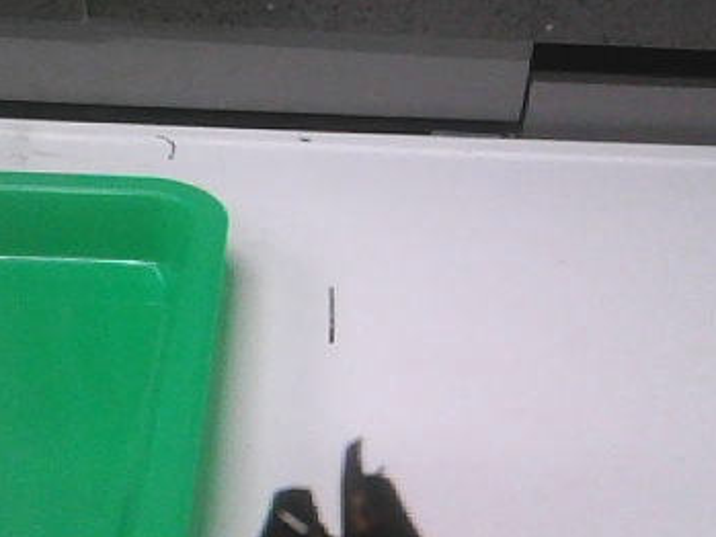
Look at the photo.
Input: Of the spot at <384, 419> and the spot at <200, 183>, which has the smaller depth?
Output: The spot at <384, 419> is closer.
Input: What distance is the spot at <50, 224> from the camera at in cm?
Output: Roughly 41.1 cm from the viewpoint.
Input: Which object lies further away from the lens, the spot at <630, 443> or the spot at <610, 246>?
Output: The farther one is the spot at <610, 246>.
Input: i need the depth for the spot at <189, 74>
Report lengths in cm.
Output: 52.9 cm or so.
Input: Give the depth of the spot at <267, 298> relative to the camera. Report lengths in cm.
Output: Looks like 40.8 cm.
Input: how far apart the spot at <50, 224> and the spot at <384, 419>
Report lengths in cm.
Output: The distance is about 16.4 cm.
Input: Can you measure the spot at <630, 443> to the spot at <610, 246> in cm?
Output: They're about 13.2 cm apart.
